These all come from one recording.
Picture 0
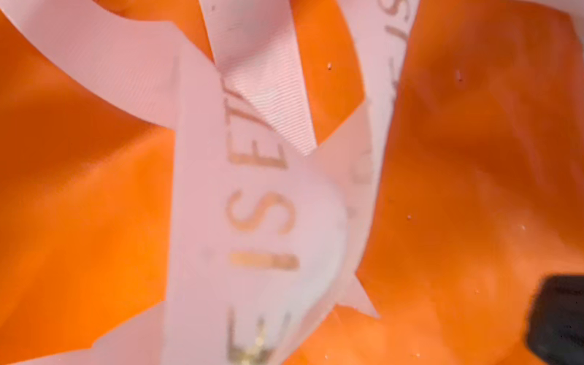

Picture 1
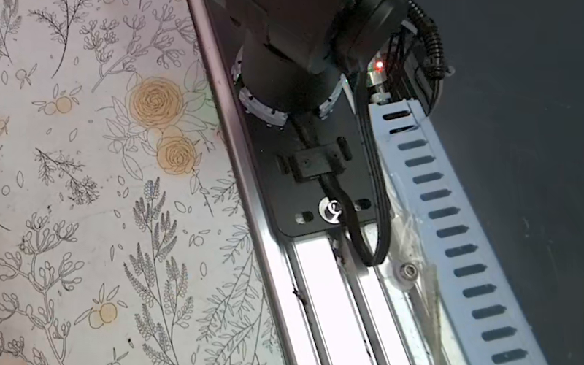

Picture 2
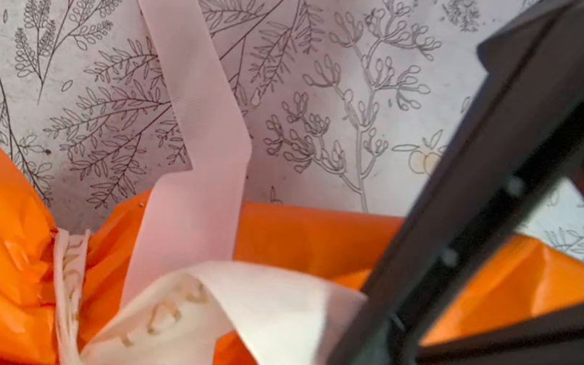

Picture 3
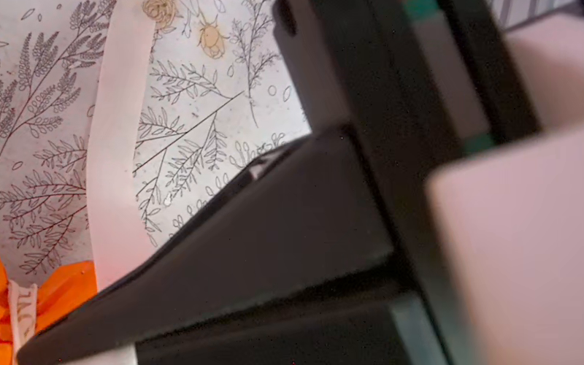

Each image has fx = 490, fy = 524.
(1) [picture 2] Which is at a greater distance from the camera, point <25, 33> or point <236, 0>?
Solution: point <236, 0>
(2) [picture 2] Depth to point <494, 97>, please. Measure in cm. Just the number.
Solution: 11.3
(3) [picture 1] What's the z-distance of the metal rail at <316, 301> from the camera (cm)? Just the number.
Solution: 30.4
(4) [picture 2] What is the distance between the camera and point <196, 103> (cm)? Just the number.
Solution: 20.0
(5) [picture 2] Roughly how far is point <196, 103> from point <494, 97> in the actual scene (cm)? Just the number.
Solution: 11.8
